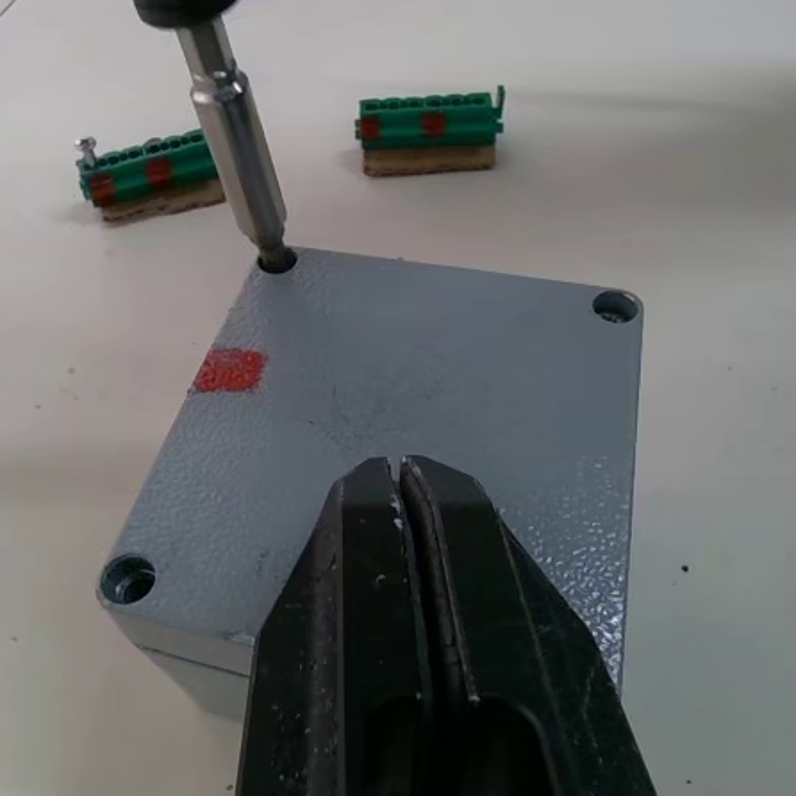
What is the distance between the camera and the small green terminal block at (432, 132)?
22 cm
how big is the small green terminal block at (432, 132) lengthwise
5 cm
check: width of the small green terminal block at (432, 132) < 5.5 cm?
yes
